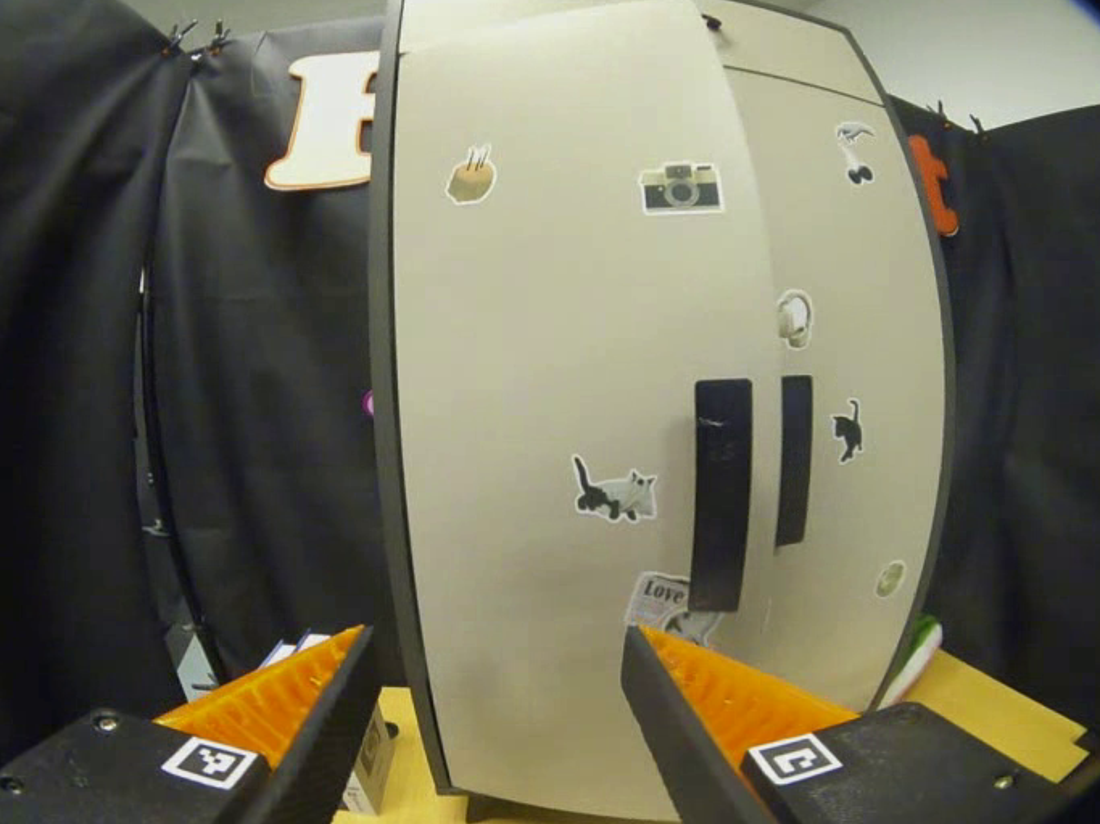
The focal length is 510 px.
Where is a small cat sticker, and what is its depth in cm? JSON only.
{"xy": [620, 496], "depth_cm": 31.2}
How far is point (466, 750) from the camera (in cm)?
36.9
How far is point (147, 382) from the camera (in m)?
0.639
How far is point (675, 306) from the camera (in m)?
0.285
